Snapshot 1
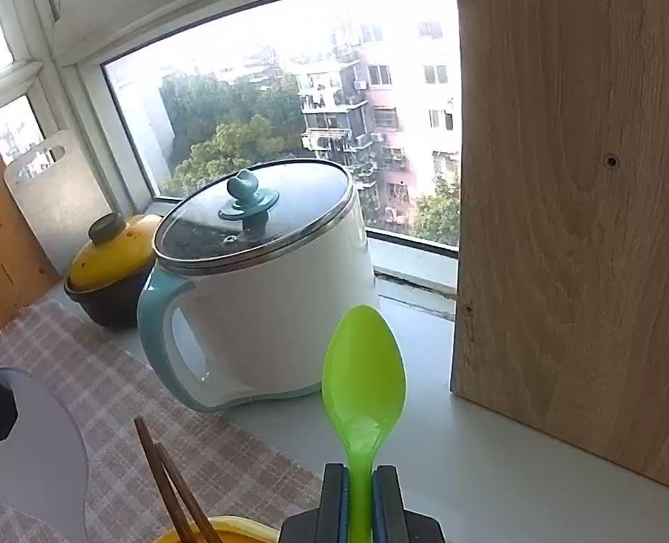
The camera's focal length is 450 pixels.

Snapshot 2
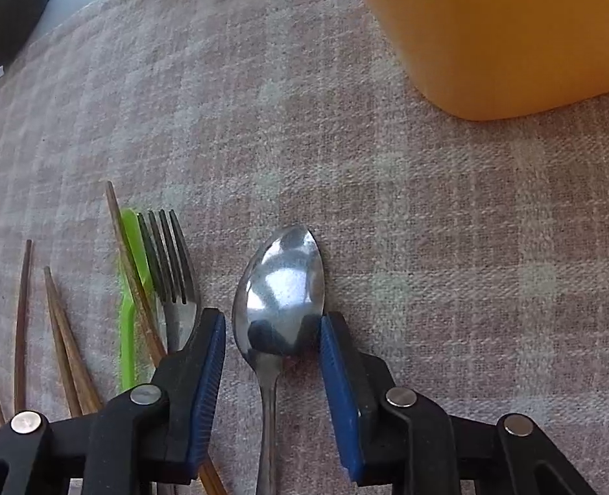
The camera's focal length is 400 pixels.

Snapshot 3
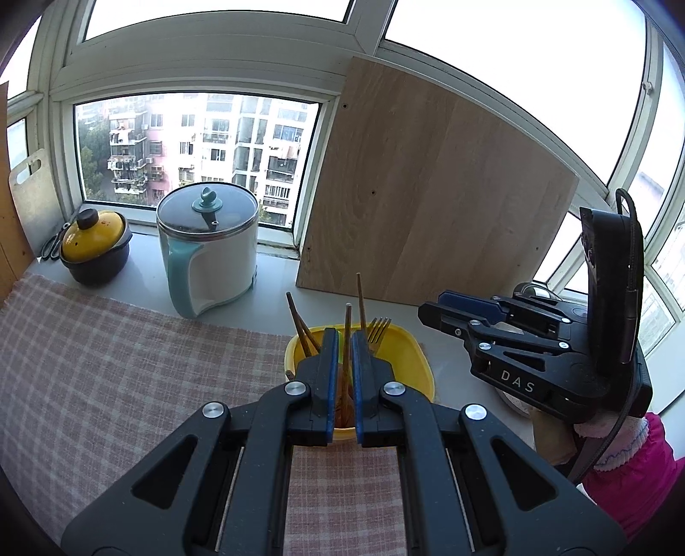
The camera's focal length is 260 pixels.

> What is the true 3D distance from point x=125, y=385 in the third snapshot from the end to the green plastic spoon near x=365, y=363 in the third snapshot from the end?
The distance is about 15 inches.
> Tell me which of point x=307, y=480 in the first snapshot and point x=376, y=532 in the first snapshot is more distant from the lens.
It would be point x=307, y=480 in the first snapshot.
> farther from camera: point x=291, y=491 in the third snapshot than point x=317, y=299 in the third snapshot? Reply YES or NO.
NO.
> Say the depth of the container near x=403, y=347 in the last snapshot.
It's about 12 inches away.
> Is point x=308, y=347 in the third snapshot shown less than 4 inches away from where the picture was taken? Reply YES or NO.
NO.
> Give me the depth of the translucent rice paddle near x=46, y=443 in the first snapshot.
Depth: 4 inches.
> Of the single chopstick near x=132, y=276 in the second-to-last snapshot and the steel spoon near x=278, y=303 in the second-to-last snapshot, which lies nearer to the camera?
The steel spoon is nearer.
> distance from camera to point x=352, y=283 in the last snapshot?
Depth: 20 inches.
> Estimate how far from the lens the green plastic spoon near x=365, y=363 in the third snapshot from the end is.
Looks like 5 inches.
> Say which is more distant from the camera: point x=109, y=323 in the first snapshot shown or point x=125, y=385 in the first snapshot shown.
It would be point x=109, y=323 in the first snapshot shown.
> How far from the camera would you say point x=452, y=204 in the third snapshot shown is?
17 inches.
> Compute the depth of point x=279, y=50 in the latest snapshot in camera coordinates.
Looks like 11 inches.
